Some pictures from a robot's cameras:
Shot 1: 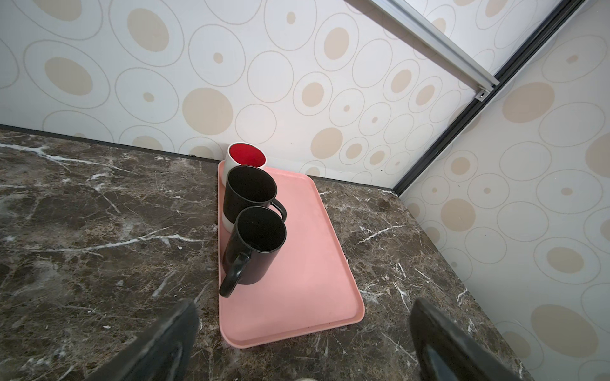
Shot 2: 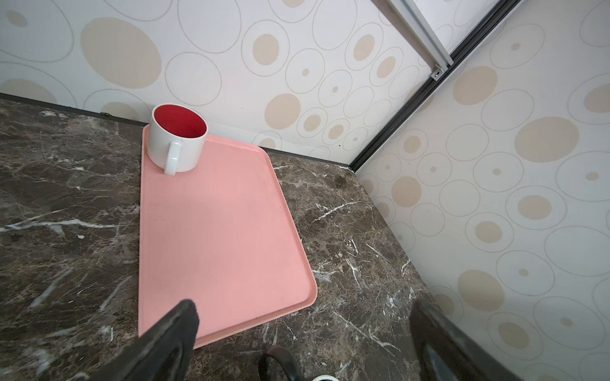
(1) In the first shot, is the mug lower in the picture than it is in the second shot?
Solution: yes
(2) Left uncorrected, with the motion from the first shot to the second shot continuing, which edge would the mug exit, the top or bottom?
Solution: top
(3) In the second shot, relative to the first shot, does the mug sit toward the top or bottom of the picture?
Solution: top
